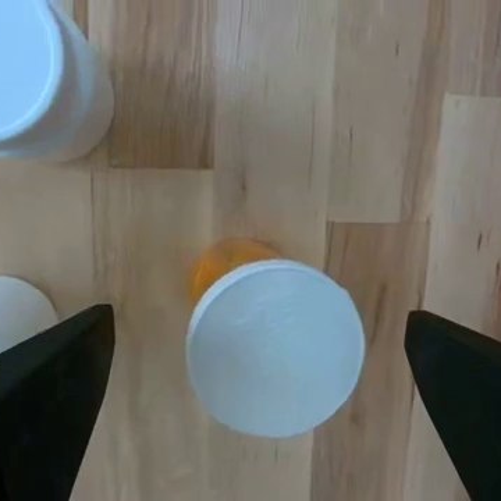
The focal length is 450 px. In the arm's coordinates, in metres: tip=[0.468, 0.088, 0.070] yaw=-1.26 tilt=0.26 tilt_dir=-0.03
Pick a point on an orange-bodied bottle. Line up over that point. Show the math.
Orange-bodied bottle: at (273, 345)
Spot straight below the gripper: (269, 334)
Error right in the image ≈ 0.001 m
Error up in the image ≈ -0.003 m
Image right, in the arm's axes = (cos(yaw), sin(yaw)) = (cos(-1.26), sin(-1.26)) = (0.306, -0.952)
Image up, in the arm's axes = (-sin(yaw), cos(yaw)) = (0.952, 0.306)
Move = error right × image right + error up × image up = 0.001 × (0.306, -0.952) + (-0.003) × (0.952, 0.306) = (-0.003, -0.002) m
Goal = tip + move = (0.468, 0.088) + (-0.003, -0.002) = (0.465, 0.086) m
Length of the move = √((-0.003)² + (-0.002)²) = 0.004 m
Lined up before the move (within 0.02 m)? 0.004 < 0.02, so yes
